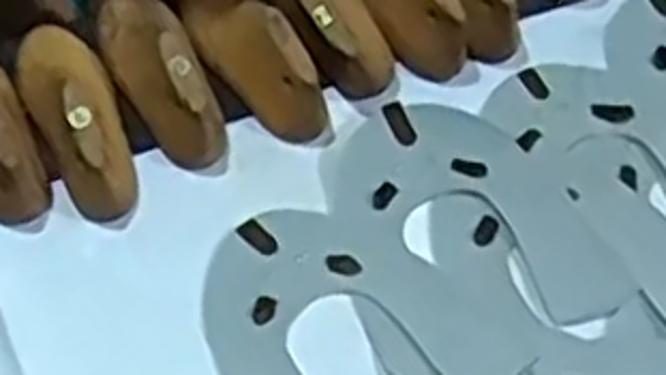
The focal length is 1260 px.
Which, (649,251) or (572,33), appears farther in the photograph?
(572,33)

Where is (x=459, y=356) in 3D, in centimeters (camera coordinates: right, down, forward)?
(6.8, 9.2, 68.3)

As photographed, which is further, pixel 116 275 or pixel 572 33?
pixel 572 33

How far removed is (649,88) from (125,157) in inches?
12.96

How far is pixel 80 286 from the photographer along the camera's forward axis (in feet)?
2.276

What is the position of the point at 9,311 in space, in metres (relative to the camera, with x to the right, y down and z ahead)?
(-0.177, 0.068, 0.681)

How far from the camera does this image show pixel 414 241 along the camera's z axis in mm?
724

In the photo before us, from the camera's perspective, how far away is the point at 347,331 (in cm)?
68.9

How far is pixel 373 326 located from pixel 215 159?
140 mm

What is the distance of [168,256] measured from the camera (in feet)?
2.328

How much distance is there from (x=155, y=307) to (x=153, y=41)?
16.0 cm

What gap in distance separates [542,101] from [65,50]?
0.964 ft

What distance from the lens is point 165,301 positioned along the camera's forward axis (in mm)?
691

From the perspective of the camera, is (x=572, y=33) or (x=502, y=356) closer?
(x=502, y=356)

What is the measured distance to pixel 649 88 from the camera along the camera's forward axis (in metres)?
0.801

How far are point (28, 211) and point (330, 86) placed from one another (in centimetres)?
20.3

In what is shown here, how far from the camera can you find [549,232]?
2.395ft

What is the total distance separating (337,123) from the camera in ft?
2.552

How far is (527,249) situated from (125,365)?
23.7 centimetres

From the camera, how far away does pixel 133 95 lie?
2.482ft

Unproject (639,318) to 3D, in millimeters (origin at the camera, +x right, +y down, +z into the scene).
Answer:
(169, 72, 702)
